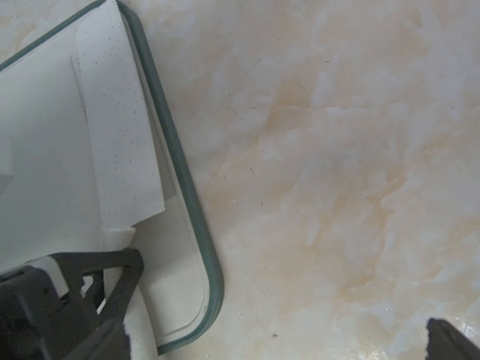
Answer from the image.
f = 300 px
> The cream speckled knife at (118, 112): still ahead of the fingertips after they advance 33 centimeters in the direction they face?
Nope
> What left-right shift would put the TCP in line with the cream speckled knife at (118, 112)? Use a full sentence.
The side-to-side move that centers the gripper on the cream speckled knife at (118, 112) is 13.7 centimeters to the left.
